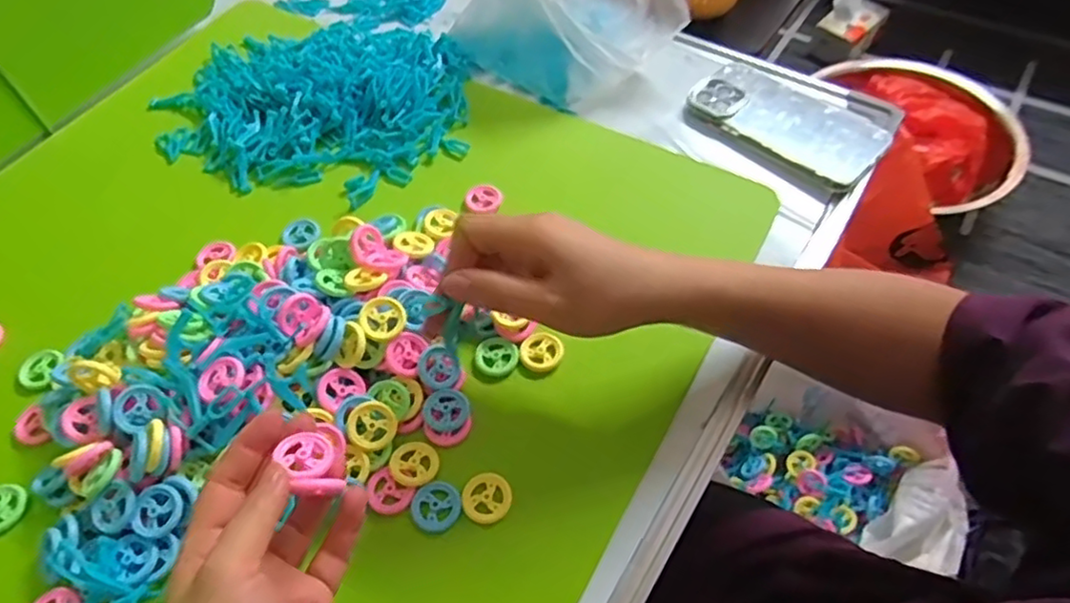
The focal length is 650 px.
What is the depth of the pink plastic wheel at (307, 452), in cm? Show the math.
Opposite edges: (272, 454), (335, 454)
True span across the view: about 3.3 cm
Span in pixels = 335 - 272 = 63 px
Depth = focal length * true span / span in pixels = 650 * 3.3 / 63 = 34.0 cm
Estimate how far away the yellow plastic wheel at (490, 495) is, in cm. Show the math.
Opposite edges: (486, 472), (486, 525)
True span across the view: about 3.3 cm
Span in pixels = 525 - 472 = 53 px
Depth = focal length * true span / span in pixels = 650 * 3.3 / 53 = 40.5 cm
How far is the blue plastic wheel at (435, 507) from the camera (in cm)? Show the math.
Opposite edges: (435, 480), (435, 534)
True span across the view: about 3.2 cm
Span in pixels = 534 - 480 = 54 px
Depth = focal length * true span / span in pixels = 650 * 3.2 / 54 = 38.5 cm
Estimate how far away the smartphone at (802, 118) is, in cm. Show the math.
Opposite edges: (705, 78), (873, 164)
True span across the view: about 16.7 cm
Span in pixels = sqrt((873 - 705)^2 + (164 - 78)^2) = 189 px
Depth = focal length * true span / span in pixels = 650 * 16.7 / 189 = 57.4 cm
